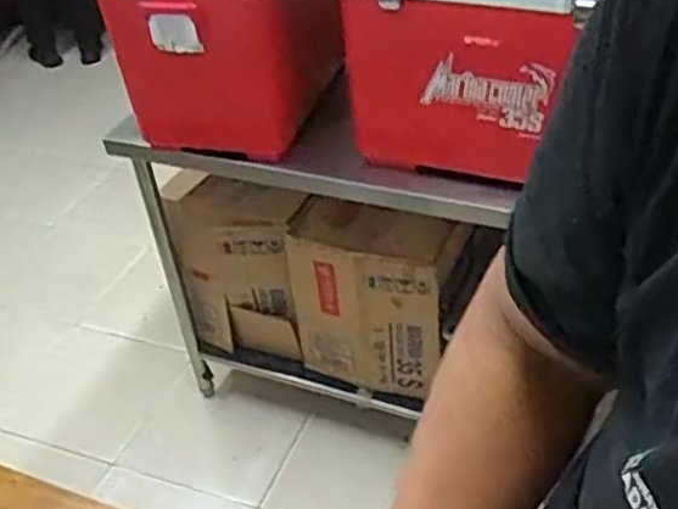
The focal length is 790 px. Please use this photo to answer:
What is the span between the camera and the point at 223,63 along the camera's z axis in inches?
54.60

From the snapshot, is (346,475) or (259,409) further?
(259,409)

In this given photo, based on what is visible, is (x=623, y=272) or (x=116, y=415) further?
(x=116, y=415)

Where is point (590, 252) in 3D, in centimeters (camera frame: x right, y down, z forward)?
(10.6, -0.1, 32.8)

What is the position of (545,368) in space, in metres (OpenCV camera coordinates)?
(0.124, 0.069, 0.467)

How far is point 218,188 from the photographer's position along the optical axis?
5.914 ft

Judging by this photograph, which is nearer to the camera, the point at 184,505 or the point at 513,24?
the point at 513,24

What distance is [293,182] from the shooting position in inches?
55.91

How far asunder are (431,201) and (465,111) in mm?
160

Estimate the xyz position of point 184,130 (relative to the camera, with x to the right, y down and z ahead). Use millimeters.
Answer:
(-304, -243, 1591)

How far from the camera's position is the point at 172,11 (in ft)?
4.22

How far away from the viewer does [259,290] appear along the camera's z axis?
1718mm

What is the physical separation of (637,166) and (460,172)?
42.16 inches

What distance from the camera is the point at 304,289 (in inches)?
65.31

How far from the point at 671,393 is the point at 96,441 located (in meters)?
1.81

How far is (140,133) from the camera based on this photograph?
1.57m

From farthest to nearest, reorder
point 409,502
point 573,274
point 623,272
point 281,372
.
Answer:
point 281,372 > point 409,502 > point 573,274 > point 623,272

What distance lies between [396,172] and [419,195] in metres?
0.08

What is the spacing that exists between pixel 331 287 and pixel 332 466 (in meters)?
0.42

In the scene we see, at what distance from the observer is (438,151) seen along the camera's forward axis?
132.8cm

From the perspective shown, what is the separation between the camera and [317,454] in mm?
1765

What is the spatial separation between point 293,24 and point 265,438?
3.225 feet

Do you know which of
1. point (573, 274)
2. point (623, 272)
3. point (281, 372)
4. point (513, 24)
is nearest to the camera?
point (623, 272)
